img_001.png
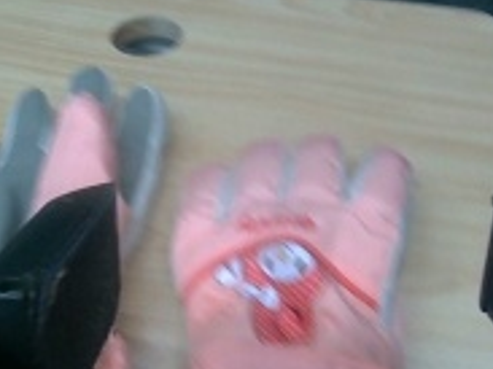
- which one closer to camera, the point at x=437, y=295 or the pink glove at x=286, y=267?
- the pink glove at x=286, y=267
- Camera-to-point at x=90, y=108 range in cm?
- roughly 27.2 centimetres
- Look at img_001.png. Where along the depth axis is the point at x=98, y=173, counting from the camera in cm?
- roughly 25.3 centimetres
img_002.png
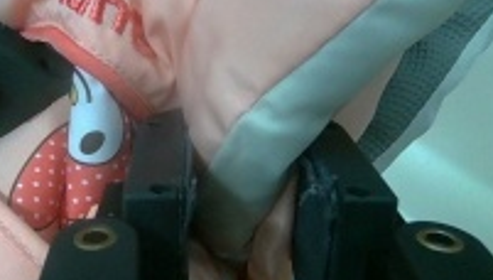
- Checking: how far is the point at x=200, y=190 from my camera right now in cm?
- roughly 9.3 centimetres
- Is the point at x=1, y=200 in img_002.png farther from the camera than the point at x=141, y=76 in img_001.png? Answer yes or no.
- no
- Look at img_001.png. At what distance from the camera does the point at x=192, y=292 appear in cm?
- roughly 24.0 centimetres
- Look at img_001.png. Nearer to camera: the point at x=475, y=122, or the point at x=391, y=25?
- the point at x=475, y=122
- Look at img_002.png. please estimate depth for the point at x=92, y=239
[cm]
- roughly 7.1 centimetres
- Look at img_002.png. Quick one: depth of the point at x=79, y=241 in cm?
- roughly 7.0 centimetres
